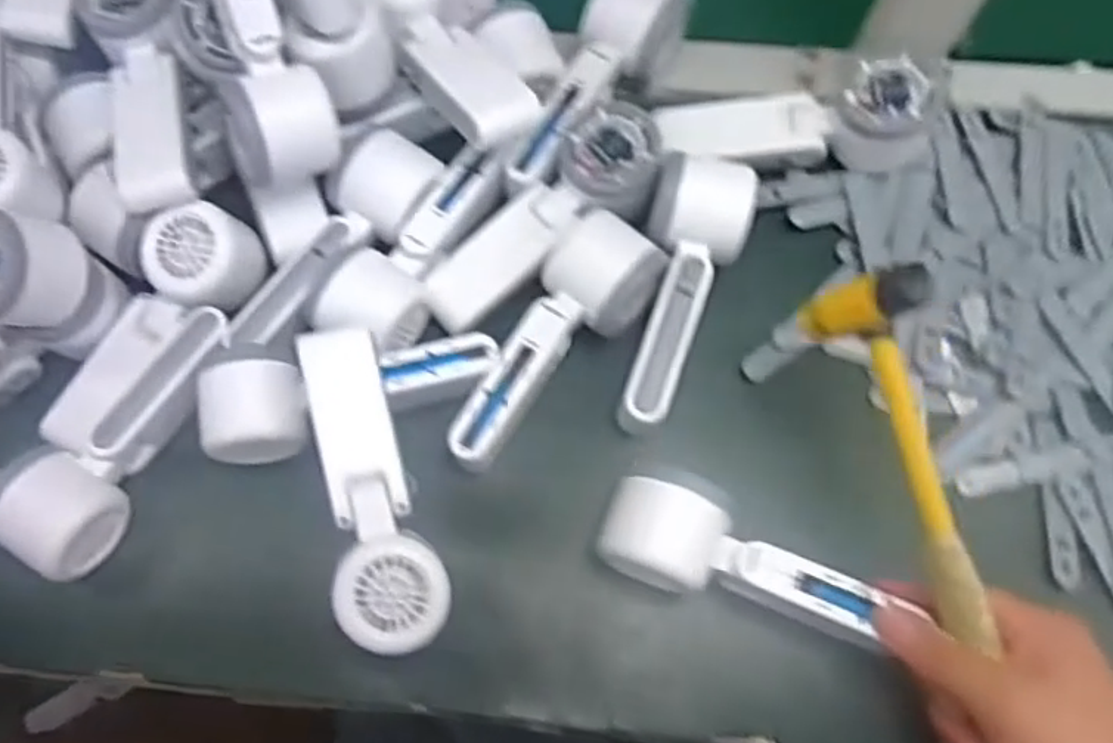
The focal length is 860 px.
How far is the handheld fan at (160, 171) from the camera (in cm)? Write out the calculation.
Edge pixels: (112, 70), (225, 309)
True span: about 15.4 cm
Apparent span = sqrt((225 - 112)^2 + (309 - 70)^2) = 264 px
Distance from the camera = focal length * true span / apparent span = 860 * 15.4 / 264 = 50.2 cm
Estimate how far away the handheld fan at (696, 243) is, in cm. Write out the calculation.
Edge pixels: (720, 158), (630, 431)
True span: about 16.4 cm
Apparent span = sqrt((720 - 630)^2 + (431 - 158)^2) = 287 px
Distance from the camera = focal length * true span / apparent span = 860 * 16.4 / 287 = 49.1 cm
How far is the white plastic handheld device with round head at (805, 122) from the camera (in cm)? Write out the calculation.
Edge pixels: (666, 152), (940, 90)
True span: about 17.0 cm
Apparent span = sqrt((940 - 666)^2 + (152 - 90)^2) = 281 px
Distance from the camera = focal length * true span / apparent span = 860 * 17.0 / 281 = 52.0 cm
